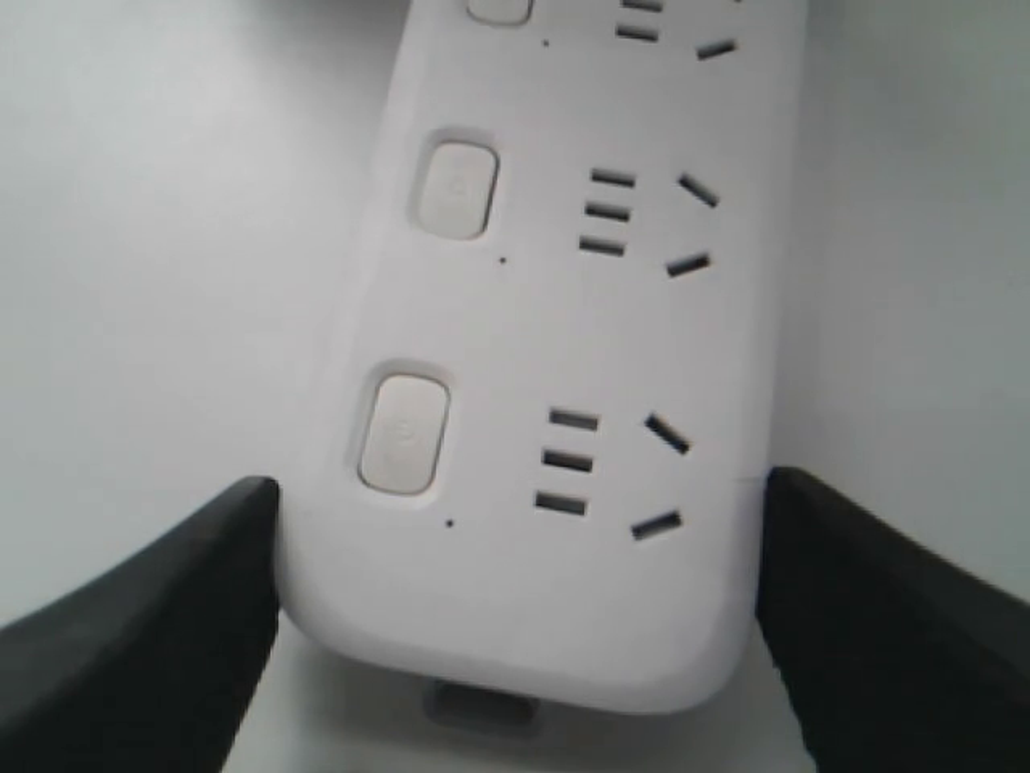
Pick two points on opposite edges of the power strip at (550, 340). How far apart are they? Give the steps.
Physical size ≈ 6.6 cm
Edge pixels: (340, 320), (772, 362)
Size in pixels = sqrt((772 - 340)^2 + (362 - 320)^2) = 434 px
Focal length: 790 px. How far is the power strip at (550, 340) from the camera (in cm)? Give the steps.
Depth = focal length * physical size / size in pixels = 790 * 6.6 / 434 = 12.0 cm
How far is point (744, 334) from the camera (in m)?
0.12
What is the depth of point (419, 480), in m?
0.11
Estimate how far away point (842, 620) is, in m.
0.10
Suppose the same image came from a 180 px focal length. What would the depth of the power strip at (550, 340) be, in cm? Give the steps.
Depth = focal length * physical size / size in pixels = 180 * 6.6 / 434 = 2.7 cm
